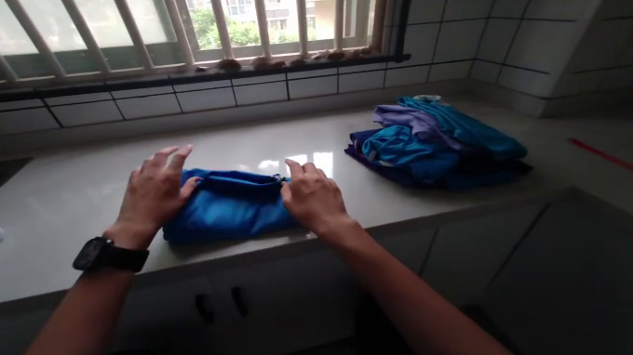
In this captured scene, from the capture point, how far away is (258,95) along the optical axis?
77.7 cm

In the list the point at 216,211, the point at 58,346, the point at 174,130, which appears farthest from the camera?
the point at 174,130

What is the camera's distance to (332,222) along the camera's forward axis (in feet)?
1.179

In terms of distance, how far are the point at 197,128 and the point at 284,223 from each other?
0.564 m

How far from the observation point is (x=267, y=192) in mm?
481

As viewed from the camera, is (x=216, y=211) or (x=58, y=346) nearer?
(x=58, y=346)

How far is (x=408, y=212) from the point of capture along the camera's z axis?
521 mm

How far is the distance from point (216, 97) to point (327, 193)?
0.551 m

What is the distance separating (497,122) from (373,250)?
2.321 feet

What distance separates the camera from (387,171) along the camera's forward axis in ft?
1.786

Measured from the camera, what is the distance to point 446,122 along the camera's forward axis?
531 millimetres

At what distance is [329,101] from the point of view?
2.852 feet

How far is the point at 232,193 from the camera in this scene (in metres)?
0.470

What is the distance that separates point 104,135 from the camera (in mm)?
749

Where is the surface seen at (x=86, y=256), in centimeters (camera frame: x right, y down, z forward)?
(-23.0, 10.4, 29.6)

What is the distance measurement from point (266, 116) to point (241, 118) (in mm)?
79

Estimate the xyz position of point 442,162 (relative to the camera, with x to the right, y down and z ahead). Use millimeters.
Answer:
(203, -35, 498)

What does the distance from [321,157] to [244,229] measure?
67.1cm

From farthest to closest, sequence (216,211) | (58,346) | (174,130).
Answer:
(174,130)
(216,211)
(58,346)

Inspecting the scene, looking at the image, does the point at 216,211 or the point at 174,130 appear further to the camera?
the point at 174,130

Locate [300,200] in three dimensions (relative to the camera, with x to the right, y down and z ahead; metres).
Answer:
(-0.022, 0.038, 0.388)

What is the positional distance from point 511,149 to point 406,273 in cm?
36.8
